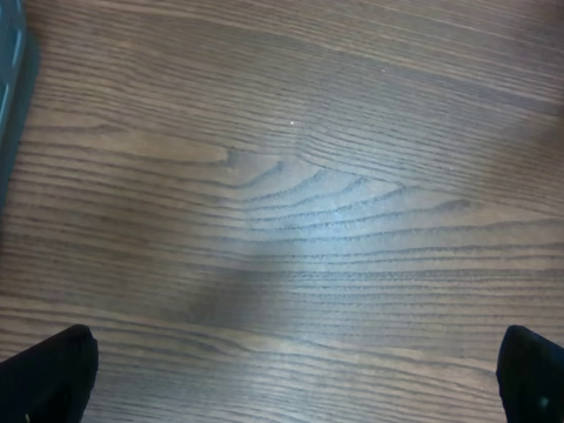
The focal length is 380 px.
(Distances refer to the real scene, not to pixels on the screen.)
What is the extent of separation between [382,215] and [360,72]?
0.354ft

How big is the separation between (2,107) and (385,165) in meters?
0.24

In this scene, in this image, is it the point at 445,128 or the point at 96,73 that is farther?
the point at 445,128

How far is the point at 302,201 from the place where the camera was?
27.3cm

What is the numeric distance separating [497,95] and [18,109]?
342 millimetres

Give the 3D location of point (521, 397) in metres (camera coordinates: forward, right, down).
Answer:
(0.079, 0.051, 0.039)

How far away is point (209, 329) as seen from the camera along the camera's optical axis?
261 millimetres

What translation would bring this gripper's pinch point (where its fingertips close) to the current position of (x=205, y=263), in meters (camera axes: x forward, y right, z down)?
(0.167, -0.054, 0.002)

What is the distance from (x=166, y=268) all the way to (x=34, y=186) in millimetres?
100

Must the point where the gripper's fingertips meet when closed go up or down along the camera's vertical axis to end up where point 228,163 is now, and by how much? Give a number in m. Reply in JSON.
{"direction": "up", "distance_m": 0.067}

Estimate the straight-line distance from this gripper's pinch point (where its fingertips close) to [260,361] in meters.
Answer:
0.18

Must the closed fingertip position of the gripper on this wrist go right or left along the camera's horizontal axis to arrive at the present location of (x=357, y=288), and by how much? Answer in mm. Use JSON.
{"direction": "right", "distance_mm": 53}

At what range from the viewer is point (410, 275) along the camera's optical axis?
280mm

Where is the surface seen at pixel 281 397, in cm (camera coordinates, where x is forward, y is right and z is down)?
(26.5, 0.0, 13.0)

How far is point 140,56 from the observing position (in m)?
0.26

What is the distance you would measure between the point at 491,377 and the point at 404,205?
0.20m

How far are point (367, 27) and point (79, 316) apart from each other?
0.944ft

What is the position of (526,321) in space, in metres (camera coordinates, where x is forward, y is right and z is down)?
(0.290, 0.191, 0.086)

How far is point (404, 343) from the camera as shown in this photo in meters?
0.28

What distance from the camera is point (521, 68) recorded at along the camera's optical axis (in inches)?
11.77

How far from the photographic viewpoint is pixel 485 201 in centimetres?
29.0

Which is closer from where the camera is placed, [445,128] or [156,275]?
[156,275]

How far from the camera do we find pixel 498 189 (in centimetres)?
29.2

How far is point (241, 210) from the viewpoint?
0.27 m
